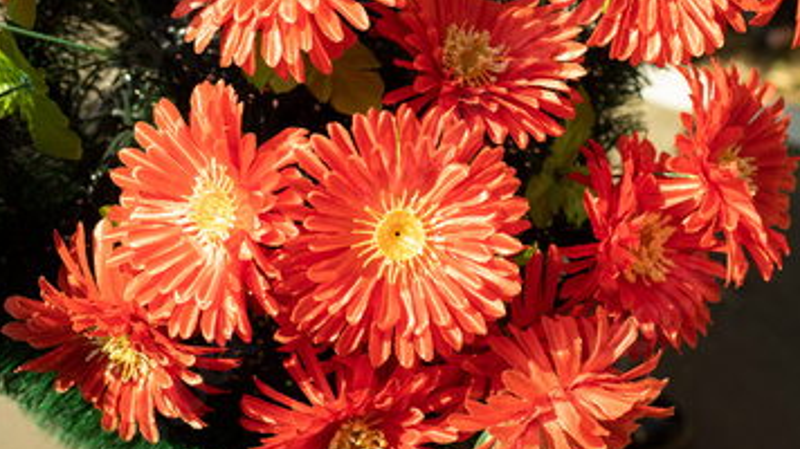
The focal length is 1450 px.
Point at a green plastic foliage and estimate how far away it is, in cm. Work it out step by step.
Location: (558, 169)
Opposite edges: (544, 225), (587, 97)
Apparent span = sqrt((587 - 544)^2 + (225 - 97)^2) = 135 px
Real span: about 5.9 cm
Distance = focal length * real span / apparent span = 1450 * 5.9 / 135 = 63.4 cm
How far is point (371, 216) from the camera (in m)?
0.53
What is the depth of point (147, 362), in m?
0.57
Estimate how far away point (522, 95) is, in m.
0.56
